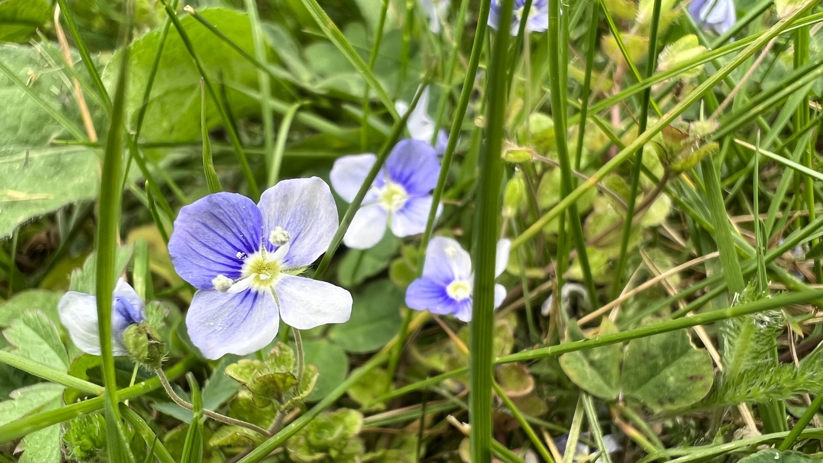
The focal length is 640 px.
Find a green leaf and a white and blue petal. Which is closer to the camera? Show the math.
Green leaf: at (186, 76), depth ≈ 6.3 cm
White and blue petal: at (215, 237), depth ≈ 3.9 cm
Comparison: 3.9 < 6.3
Closer: white and blue petal
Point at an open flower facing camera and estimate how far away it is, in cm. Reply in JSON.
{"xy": [256, 264], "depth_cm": 4.1}
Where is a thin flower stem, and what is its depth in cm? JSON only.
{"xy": [205, 412], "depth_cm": 3.8}
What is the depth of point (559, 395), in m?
0.049
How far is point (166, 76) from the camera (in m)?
0.061
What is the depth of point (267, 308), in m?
0.039
